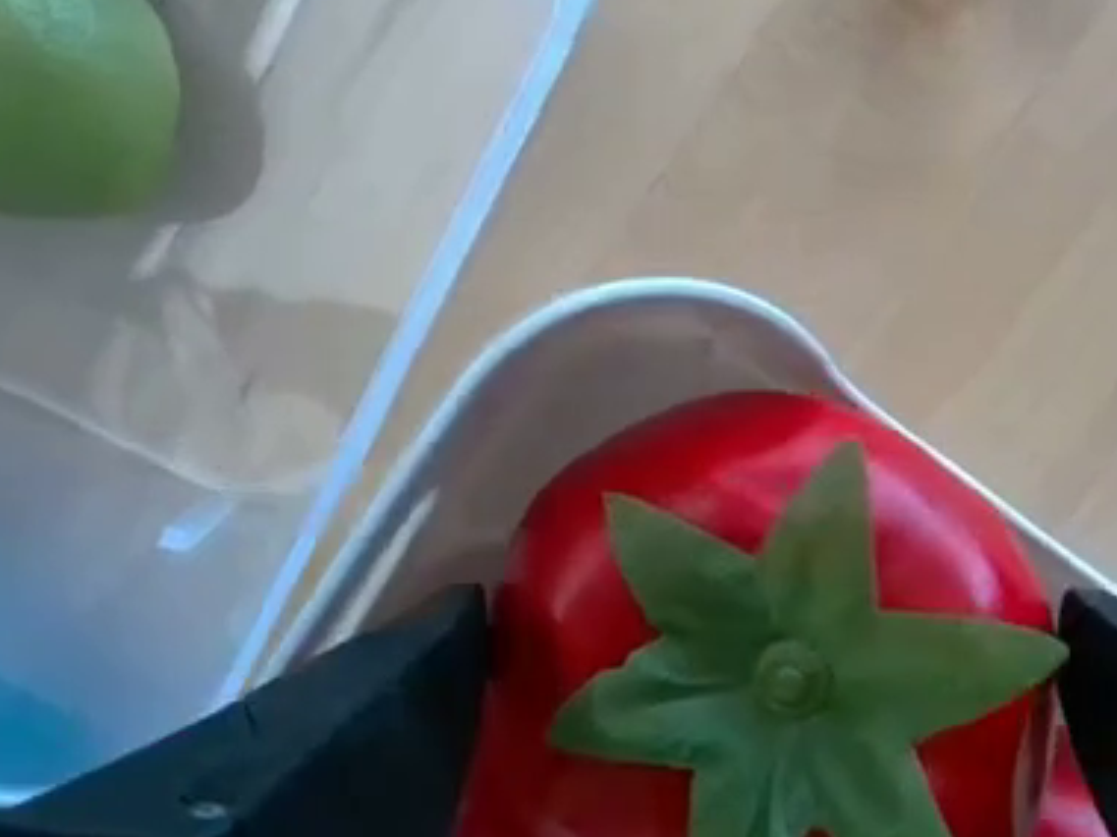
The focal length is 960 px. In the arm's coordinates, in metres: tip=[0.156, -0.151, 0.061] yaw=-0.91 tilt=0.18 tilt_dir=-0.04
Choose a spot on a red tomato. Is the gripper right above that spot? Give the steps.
Red tomato: pixel (714, 464)
Spot straight below the gripper: (742, 630)
Error right in the picture: about -0.006 m
Error up in the picture: about 0.022 m
Picture right, in the arm's axes = (cos(yaw), sin(yaw)) = (cos(-0.91), sin(-0.91)) = (0.614, -0.790)
Picture up, in the arm's axes = (-sin(yaw), cos(yaw)) = (0.790, 0.614)
Move = error right * picture right + error up * picture up = -0.006 * (0.614, -0.790) + 0.022 * (0.790, 0.614) = (0.014, 0.018) m
Goal = tip + move = (0.156, -0.151) + (0.014, 0.018) = (0.170, -0.133) m
Distance to move = sqrt(0.014^2 + 0.018^2) = 0.023 m
Lined up (within 0.02 m)? 0.023 >= 0.02, so no
